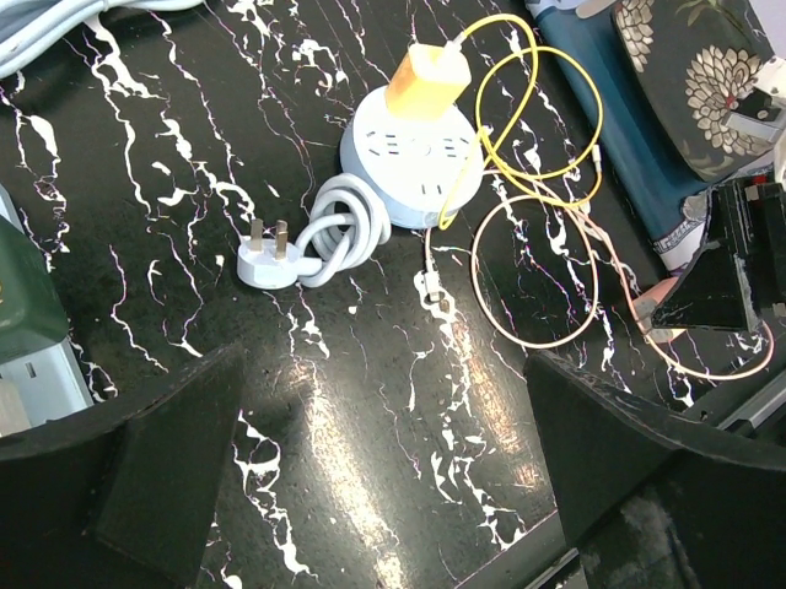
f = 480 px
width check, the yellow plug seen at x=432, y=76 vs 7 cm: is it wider no
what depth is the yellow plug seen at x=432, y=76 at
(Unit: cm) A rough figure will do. Somewhere near 29 cm.
